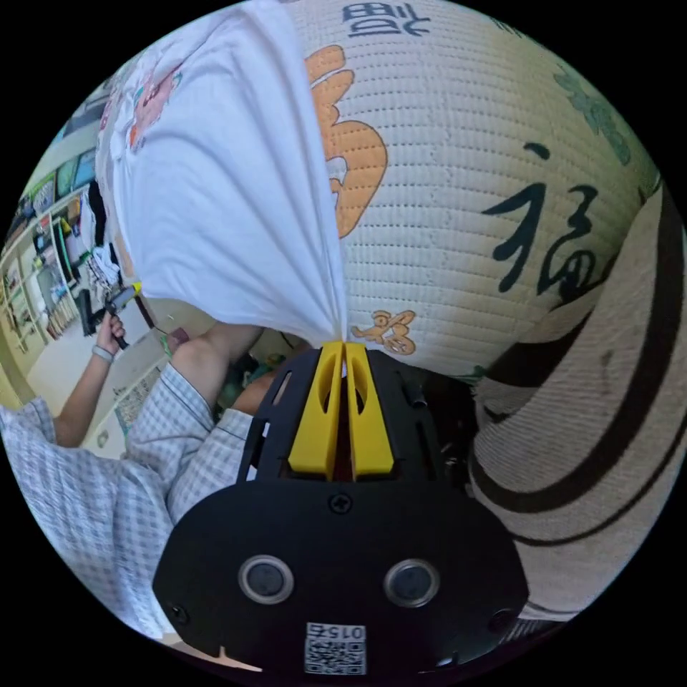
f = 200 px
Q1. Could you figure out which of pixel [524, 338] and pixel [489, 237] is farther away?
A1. pixel [524, 338]

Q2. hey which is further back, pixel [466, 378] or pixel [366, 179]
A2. pixel [466, 378]

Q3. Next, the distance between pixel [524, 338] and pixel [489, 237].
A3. approximately 79 millimetres

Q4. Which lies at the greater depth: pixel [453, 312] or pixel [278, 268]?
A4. pixel [278, 268]

